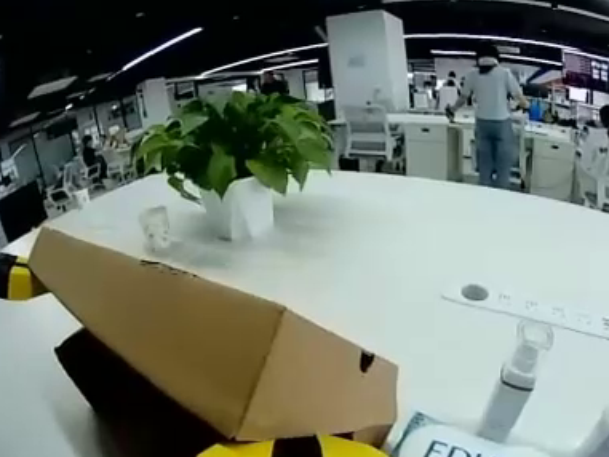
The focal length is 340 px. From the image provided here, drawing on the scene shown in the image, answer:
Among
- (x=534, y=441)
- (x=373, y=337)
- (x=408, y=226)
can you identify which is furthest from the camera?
(x=408, y=226)

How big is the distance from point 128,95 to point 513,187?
6707mm

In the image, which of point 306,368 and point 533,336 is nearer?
point 306,368

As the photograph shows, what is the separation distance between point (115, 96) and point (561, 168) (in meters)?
7.179

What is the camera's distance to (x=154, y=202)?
3.603 ft

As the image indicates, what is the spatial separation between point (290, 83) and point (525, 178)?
15.091 feet

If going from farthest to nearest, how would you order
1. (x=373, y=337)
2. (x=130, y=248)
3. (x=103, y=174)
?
(x=103, y=174) → (x=130, y=248) → (x=373, y=337)

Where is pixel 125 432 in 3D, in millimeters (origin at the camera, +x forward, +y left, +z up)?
(259, 182, -199)

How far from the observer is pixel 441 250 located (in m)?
0.555

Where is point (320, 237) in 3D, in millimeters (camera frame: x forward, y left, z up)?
(647, -31, -17)

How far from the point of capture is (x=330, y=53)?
498.5 centimetres

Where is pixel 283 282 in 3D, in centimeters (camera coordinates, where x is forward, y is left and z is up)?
(50.7, 3.1, -8.1)

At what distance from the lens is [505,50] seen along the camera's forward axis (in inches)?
190.08

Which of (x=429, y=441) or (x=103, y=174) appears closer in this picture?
(x=429, y=441)

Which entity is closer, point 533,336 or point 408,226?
point 533,336

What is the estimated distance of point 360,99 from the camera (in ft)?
16.546

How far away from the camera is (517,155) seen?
2.398 m

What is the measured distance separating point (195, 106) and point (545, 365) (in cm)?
64.6

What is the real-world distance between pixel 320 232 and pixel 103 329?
22.46 inches

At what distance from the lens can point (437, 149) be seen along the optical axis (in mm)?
2860

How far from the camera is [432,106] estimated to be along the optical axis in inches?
191.71

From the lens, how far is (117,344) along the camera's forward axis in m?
0.107

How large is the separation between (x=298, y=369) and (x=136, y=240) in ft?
2.572
